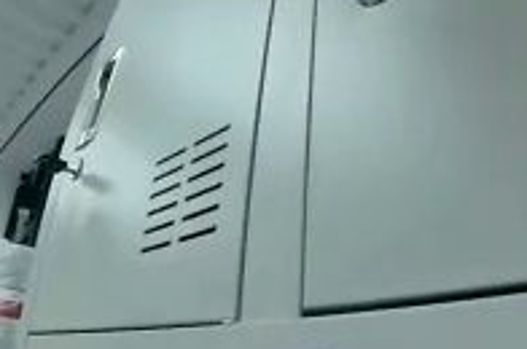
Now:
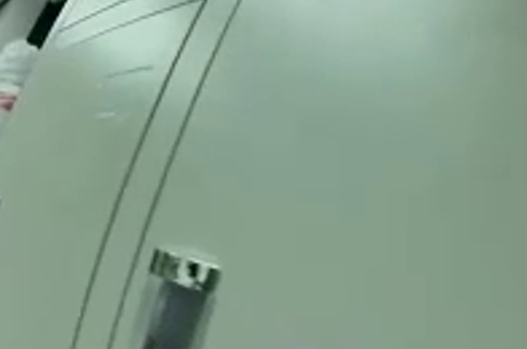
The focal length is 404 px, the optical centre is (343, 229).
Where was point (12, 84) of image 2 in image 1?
[5, 289]
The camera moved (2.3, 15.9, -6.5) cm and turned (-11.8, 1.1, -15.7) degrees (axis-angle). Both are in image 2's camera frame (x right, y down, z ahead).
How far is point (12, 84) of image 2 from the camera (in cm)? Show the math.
Match in image 1: (5, 289)
Lens distortion: too large to triangulate
Estimated depth ≈ 113.4 cm
